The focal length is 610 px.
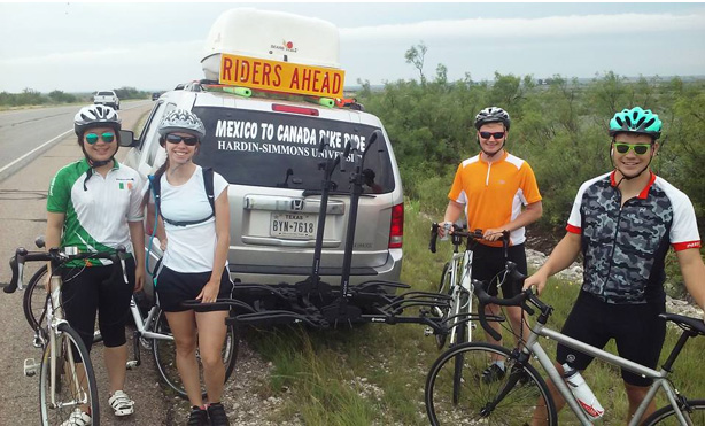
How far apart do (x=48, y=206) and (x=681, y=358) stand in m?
4.90

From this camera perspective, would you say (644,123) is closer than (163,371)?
Yes

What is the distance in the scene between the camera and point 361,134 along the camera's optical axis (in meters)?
4.92

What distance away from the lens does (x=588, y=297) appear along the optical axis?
3.29m

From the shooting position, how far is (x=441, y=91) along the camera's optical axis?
1944 cm

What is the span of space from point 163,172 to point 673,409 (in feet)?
9.49

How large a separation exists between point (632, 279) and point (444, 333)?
1.33m

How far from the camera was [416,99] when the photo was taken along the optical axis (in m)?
17.3

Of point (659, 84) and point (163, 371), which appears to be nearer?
point (163, 371)

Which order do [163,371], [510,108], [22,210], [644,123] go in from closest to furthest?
[644,123]
[163,371]
[22,210]
[510,108]

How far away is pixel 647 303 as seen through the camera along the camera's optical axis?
3135 mm

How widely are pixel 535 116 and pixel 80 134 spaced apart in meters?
11.9

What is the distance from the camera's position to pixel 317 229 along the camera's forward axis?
4453 mm

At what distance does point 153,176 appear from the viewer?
11.5 feet

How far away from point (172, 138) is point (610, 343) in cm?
407

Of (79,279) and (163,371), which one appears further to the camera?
(163,371)

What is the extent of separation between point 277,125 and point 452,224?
1512 mm

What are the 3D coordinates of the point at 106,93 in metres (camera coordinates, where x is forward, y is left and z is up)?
(48.91, 19.68, 9.54)

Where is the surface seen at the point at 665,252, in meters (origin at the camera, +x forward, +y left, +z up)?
(3.06, -1.57, -0.20)

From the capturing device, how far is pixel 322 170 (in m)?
4.57

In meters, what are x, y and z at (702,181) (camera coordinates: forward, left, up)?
(8.77, -5.01, 0.44)

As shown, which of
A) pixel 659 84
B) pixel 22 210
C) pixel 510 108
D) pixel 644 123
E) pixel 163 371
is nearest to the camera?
pixel 644 123

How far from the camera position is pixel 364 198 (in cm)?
465
